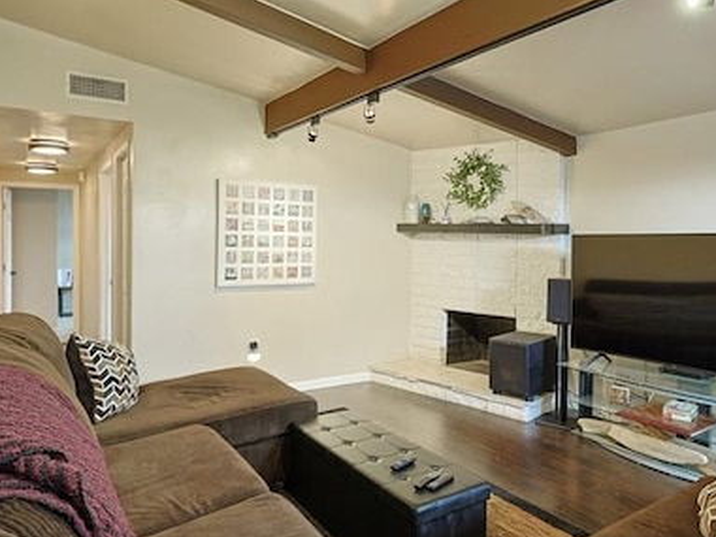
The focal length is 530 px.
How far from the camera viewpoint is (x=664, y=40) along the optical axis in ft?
8.30

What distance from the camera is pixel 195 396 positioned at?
309cm

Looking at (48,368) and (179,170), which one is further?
(179,170)

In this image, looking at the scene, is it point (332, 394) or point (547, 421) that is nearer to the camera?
point (547, 421)

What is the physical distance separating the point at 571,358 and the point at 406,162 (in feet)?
8.58

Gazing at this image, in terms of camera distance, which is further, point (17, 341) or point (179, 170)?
point (179, 170)

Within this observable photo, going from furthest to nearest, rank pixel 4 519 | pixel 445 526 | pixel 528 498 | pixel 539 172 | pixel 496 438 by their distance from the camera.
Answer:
pixel 539 172, pixel 496 438, pixel 528 498, pixel 445 526, pixel 4 519

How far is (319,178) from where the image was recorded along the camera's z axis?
16.6 ft

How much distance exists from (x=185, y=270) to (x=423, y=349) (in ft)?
7.98

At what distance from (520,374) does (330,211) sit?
2.31 m

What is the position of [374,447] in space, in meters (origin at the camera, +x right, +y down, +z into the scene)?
(0.08, 0.80, 2.41)

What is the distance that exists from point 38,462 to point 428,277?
4.66 metres

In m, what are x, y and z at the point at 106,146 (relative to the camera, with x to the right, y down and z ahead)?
(-2.38, -1.18, 5.48)

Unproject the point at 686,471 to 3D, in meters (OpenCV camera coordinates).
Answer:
(1.96, 1.21, 2.98)

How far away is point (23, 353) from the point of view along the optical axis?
194 cm

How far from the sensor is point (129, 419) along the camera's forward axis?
2.77m

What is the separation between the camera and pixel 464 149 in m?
5.08

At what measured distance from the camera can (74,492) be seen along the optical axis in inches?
39.6

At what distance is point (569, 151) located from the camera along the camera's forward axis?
13.7 ft

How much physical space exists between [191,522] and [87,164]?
6.03 meters

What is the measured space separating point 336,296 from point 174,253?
151 cm

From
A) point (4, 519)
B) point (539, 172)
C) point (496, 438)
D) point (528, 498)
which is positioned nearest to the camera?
point (4, 519)

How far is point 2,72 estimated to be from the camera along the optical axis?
3.84 m
